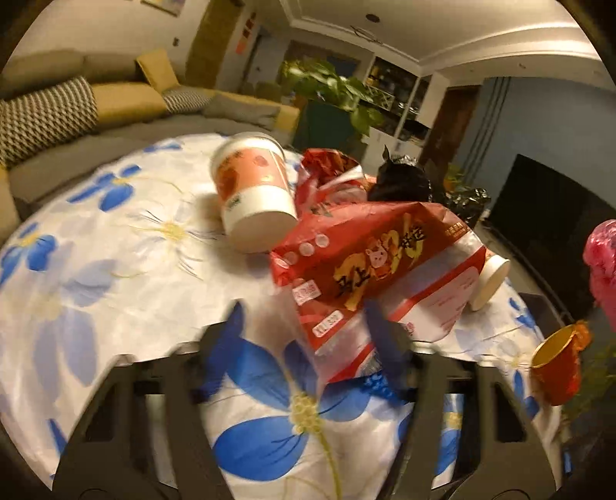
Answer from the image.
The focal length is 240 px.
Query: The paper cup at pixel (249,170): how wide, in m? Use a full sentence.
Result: To grasp the paper cup at pixel (249,170), the gripper must open about 0.052 m.
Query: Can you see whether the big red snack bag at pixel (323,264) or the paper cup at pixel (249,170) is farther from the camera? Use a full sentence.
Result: Of the big red snack bag at pixel (323,264) and the paper cup at pixel (249,170), the camera is farther from the paper cup.
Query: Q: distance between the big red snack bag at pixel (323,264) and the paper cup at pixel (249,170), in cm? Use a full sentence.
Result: The segment joining the big red snack bag at pixel (323,264) and the paper cup at pixel (249,170) has a length of 10.4 cm.
